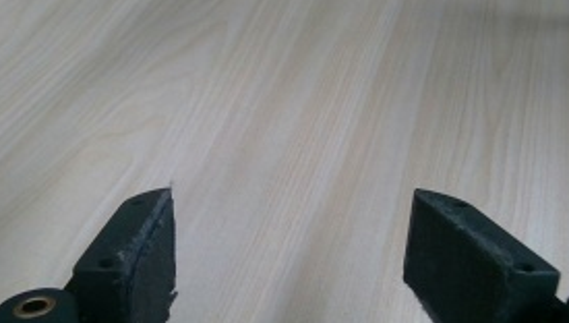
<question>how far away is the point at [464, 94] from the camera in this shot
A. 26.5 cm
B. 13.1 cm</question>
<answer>A. 26.5 cm</answer>
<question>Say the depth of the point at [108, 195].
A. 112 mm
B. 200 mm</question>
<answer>B. 200 mm</answer>
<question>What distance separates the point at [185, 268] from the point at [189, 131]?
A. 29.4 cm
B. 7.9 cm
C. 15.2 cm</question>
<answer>B. 7.9 cm</answer>
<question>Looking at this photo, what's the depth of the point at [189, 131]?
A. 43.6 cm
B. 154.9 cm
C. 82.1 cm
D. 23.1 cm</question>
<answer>D. 23.1 cm</answer>
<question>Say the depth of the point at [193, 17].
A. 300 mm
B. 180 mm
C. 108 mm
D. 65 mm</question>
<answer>A. 300 mm</answer>
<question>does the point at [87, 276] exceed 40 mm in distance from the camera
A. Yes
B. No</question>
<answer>A. Yes</answer>
